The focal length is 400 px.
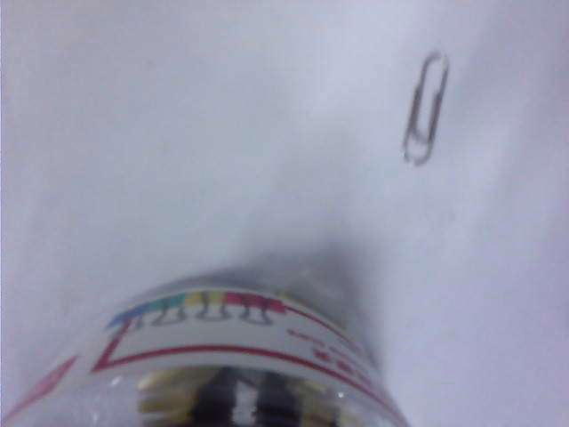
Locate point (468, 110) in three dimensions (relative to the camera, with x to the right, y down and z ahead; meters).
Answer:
(0.049, -0.028, 0.111)

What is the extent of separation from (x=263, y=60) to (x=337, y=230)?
0.160ft

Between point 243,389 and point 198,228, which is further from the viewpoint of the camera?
point 198,228

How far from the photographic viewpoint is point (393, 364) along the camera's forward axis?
0.120 m

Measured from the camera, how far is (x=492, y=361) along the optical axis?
124mm

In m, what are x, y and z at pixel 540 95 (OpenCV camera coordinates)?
(0.070, -0.032, 0.113)

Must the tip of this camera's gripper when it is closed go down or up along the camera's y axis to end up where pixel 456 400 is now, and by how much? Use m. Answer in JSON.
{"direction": "down", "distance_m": 0.021}

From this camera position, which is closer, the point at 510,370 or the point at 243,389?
the point at 243,389

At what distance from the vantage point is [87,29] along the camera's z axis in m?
0.097

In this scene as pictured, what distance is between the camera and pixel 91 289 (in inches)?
4.14

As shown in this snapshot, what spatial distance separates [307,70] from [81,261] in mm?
76

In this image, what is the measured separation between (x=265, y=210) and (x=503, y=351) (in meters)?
0.085

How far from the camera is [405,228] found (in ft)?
0.374

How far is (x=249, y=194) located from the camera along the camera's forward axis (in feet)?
0.350

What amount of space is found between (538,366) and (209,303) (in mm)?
105

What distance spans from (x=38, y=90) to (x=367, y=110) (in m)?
0.082

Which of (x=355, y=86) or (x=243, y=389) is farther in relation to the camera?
(x=355, y=86)

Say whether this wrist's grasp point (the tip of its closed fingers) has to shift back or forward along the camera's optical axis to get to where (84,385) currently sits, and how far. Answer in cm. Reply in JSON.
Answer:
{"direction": "back", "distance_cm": 2.1}

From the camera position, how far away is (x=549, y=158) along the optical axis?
11.6cm

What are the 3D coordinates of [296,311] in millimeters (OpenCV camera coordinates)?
(2, 24, 99)

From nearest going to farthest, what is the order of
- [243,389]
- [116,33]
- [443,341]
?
1. [243,389]
2. [116,33]
3. [443,341]

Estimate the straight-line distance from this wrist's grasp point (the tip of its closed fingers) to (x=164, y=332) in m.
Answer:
0.024

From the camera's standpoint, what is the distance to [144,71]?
10.0cm

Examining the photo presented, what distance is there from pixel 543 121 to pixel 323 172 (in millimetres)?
64

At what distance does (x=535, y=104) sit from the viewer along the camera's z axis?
0.113 meters

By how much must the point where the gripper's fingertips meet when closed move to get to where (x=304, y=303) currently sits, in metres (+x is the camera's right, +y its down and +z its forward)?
(0.013, -0.011, 0.018)

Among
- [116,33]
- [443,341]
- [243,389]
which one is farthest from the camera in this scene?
[443,341]
